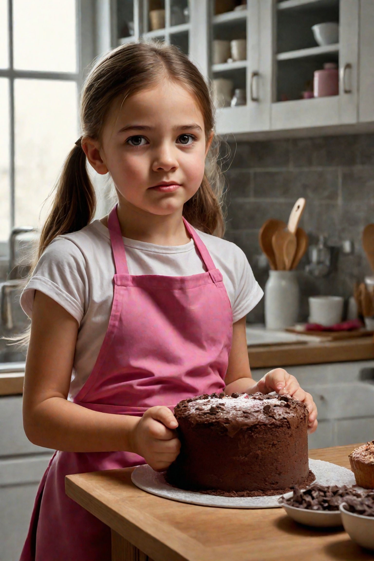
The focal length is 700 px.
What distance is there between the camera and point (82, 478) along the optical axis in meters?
0.85

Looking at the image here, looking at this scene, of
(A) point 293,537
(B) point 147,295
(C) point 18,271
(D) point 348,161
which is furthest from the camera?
(D) point 348,161

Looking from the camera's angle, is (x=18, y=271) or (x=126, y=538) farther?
(x=18, y=271)

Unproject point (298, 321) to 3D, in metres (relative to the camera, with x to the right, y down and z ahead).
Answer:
(0.46, 0.17, 2.87)

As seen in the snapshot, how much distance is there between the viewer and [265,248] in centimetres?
278

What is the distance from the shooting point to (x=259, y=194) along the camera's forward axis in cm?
301

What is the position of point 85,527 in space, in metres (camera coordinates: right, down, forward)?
(-0.15, 0.36, 1.02)

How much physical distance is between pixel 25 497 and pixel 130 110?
1.31 metres

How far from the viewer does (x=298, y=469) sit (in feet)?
2.74

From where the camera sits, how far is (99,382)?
1.03 metres

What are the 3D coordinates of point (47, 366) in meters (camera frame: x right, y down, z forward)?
(-0.20, 0.12, 0.99)

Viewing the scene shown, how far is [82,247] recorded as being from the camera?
1.08 m

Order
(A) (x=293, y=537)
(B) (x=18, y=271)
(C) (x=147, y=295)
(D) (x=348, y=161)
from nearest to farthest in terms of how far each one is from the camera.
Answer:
(A) (x=293, y=537), (C) (x=147, y=295), (B) (x=18, y=271), (D) (x=348, y=161)

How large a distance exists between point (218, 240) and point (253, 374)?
100 centimetres

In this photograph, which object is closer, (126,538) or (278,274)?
(126,538)

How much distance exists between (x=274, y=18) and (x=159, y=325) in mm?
1733

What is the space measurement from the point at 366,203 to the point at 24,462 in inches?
61.5

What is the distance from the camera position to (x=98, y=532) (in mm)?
1005

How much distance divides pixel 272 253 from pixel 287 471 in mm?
2013

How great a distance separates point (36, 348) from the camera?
997 millimetres

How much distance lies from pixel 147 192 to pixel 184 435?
1.23ft

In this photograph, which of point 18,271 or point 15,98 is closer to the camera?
point 18,271

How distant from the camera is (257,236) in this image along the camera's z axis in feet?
9.94
